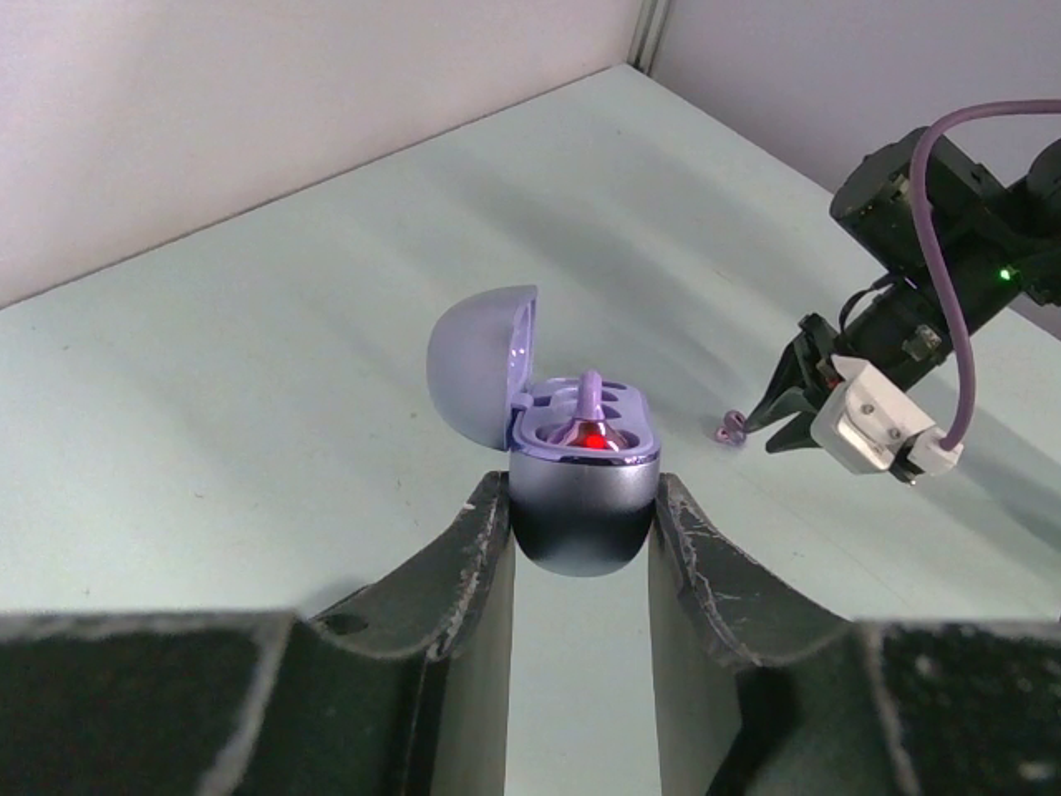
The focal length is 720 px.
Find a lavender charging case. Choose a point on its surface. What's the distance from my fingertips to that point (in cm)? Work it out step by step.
Where the fingertips would meet: at (590, 490), depth ≈ 14.9 cm
Lavender charging case: at (581, 490), depth ≈ 12.0 cm
Forward = object depth − fingertip depth = 12.0 − 14.9 = -2.9 cm
Right of the fingertips ≈ -0.1 cm
Down from the fingertips ≈ -0.4 cm
Distance = √(forward² + right² + down²) = √((-2.9)² + (-0.1)² + (-0.4)²) = 2.9 cm
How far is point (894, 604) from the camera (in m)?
0.513
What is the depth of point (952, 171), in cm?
38.6
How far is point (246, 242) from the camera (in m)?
0.579
